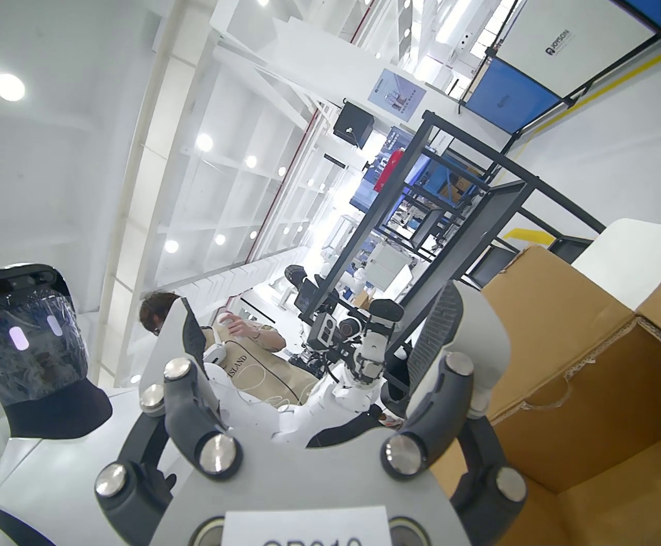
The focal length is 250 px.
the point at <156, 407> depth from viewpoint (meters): 0.078
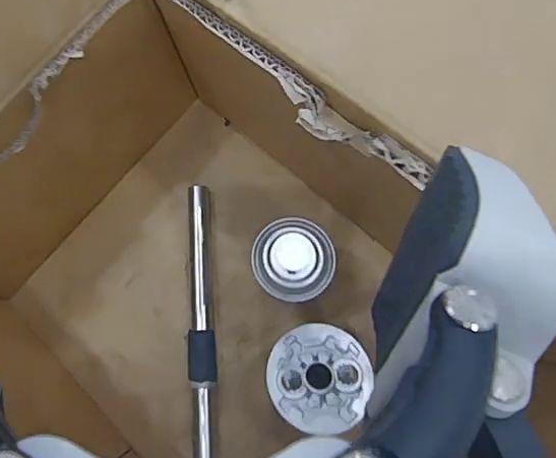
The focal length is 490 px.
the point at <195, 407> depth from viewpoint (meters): 0.344
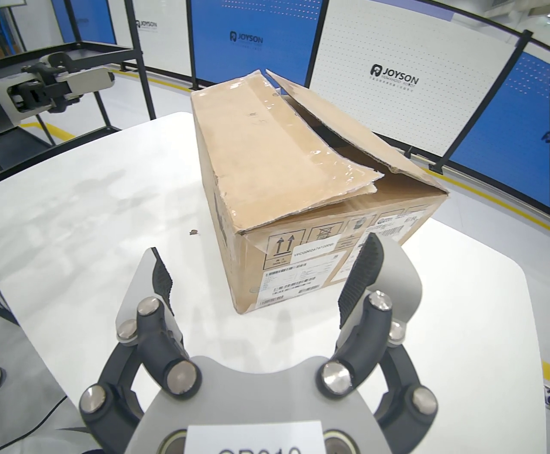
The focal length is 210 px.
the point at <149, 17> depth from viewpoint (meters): 2.119
